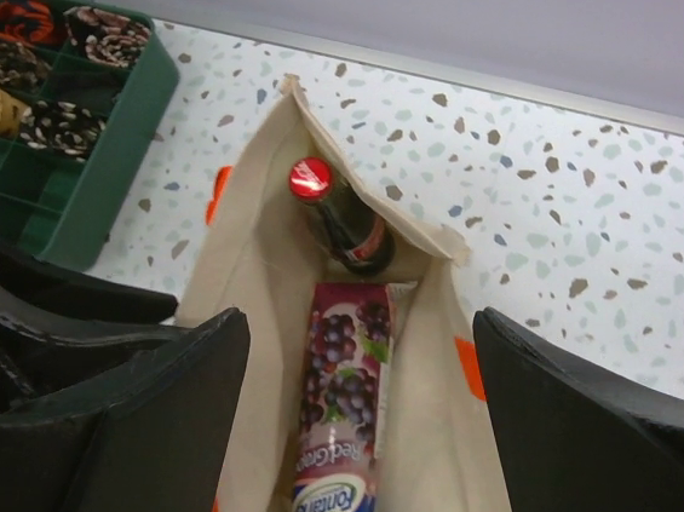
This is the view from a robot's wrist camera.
In this image, is the spot at pixel (108, 419) over 0.11 meters away from the camera? Write 1 for yes and 0 for no.
0
Farther one, the spot at pixel (683, 42) or the spot at pixel (584, 375)? Reply in plain English.
Of the spot at pixel (683, 42) and the spot at pixel (584, 375), the one with the larger depth is the spot at pixel (683, 42).
how far is the spot at pixel (584, 375) from the spot at pixel (498, 469) in real life
Reply in plain English.
Measured point to point, the spot at pixel (498, 469) and the spot at pixel (584, 375) are 0.285 meters apart.
Depth to the spot at pixel (187, 364), please. Reply in plain English.
Measured from the camera, the spot at pixel (187, 364) is 0.101 meters away.
Need depth of the spot at pixel (44, 274) from the camera. Reply in plain English.
The distance between the camera and the spot at pixel (44, 274) comes out to 0.229 meters.
How far does the spot at pixel (441, 17) lie from the point of view of this shot? Reply in plain English.
Relative to the camera, the spot at pixel (441, 17) sits at a depth of 0.525 meters.
What depth would a depth sensor at the camera report for the spot at pixel (498, 469)? Reply in plain English.
The distance from the camera to the spot at pixel (498, 469) is 0.334 meters.
